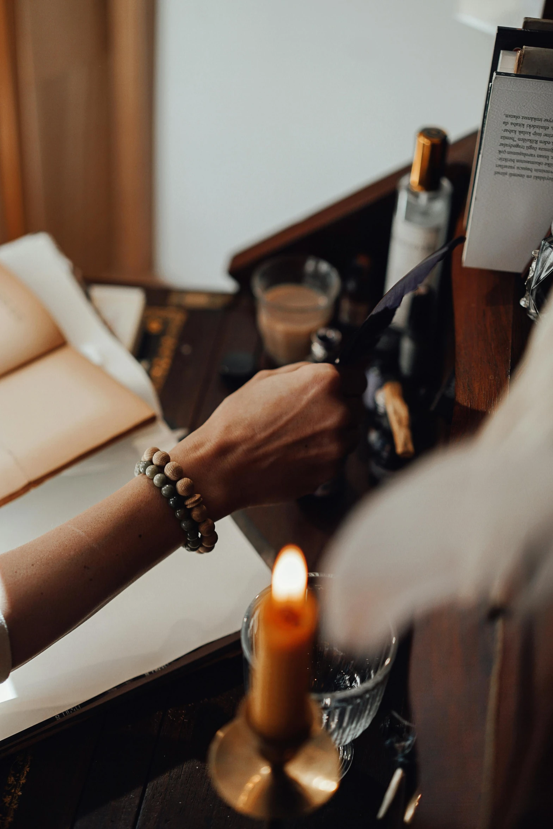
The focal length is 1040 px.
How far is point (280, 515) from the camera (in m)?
0.711
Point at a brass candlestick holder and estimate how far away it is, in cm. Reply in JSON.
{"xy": [272, 770], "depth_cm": 42.7}
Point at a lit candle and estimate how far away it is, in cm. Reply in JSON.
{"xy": [284, 653], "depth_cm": 39.3}
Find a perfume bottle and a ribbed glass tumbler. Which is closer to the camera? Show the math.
Perfume bottle: pixel (419, 218), depth ≈ 75.7 cm
Ribbed glass tumbler: pixel (335, 679), depth ≈ 58.5 cm
Compare the depths: 58.5 < 75.7
Closer: ribbed glass tumbler
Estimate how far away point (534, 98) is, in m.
0.572
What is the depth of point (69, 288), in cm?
81.9
